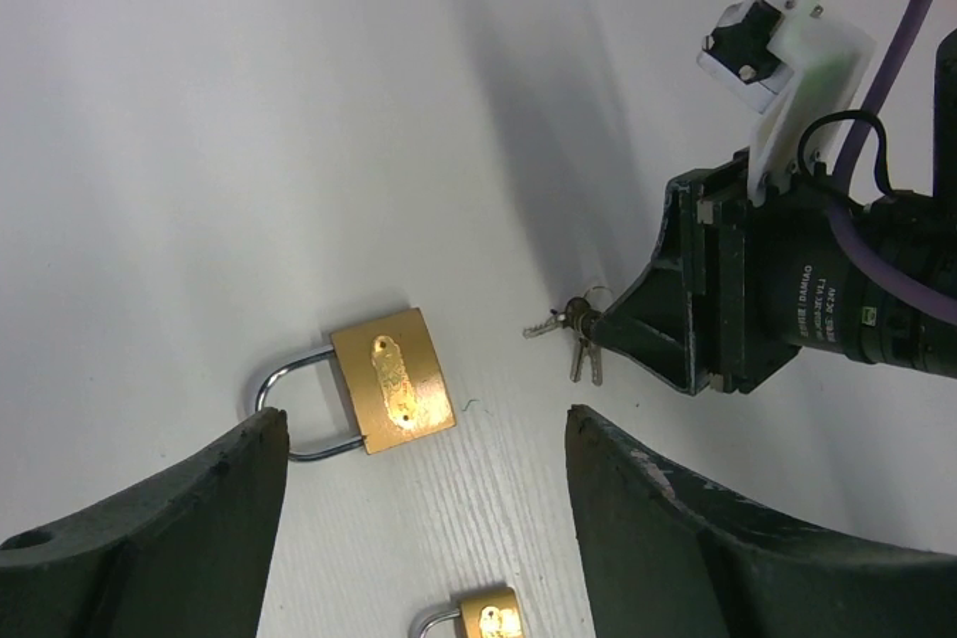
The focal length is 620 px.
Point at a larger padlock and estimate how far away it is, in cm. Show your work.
Location: (384, 350)
Edges: (330, 338), (368, 452)
Size in the image = √((368 − 330)² + (452 − 338)²) = 120 px
Real size ≈ 6.2 cm
Depth = focal length × real size ÷ size in the image = 620 × 6.2 ÷ 120 = 32.0 cm
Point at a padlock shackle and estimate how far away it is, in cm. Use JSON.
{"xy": [316, 357], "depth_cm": 32.3}
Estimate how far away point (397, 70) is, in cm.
35.5
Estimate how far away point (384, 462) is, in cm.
32.9
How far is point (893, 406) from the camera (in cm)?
40.0
